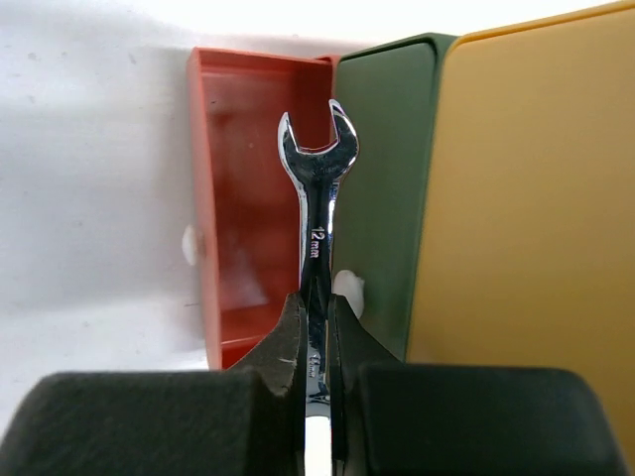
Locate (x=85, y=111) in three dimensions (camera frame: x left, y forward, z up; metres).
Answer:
(0.124, 0.202, 0.068)

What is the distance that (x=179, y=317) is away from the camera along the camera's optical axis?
259mm

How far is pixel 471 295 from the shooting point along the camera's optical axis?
103 mm

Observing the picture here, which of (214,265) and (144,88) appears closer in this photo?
(214,265)

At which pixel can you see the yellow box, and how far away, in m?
(536, 198), 0.085 m

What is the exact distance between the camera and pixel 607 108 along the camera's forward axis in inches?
2.77

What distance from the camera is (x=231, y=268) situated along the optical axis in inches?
10.26

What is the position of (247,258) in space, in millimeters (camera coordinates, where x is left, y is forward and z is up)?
(50, 263, -12)

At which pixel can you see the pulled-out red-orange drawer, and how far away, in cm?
[248,198], 25.0 cm

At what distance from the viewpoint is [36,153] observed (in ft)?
0.654

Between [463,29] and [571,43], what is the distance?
230 millimetres

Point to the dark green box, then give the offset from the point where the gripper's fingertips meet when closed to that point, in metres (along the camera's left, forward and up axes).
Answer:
[383,169], offset (-0.024, -0.011, 0.049)

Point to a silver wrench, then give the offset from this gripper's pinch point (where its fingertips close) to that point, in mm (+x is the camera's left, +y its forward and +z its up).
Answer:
(317, 194), offset (-1, -31, 37)

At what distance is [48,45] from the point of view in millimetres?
187

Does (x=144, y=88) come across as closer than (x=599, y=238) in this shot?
No

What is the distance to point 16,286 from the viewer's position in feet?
0.706

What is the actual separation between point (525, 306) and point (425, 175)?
4.7 centimetres

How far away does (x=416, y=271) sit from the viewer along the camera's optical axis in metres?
0.123

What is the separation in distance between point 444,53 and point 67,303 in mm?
238

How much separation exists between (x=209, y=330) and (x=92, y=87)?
0.148 meters

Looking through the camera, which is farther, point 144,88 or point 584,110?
point 144,88
